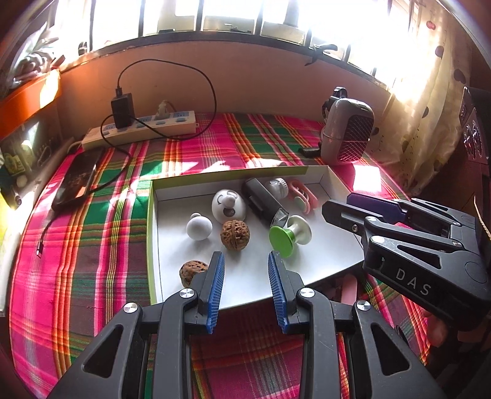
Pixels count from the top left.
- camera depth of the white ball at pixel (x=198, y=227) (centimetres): 17.5
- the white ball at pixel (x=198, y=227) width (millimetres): 25
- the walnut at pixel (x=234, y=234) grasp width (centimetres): 2.8
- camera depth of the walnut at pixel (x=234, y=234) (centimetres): 17.3
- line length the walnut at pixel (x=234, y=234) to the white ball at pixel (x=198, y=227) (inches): 1.4
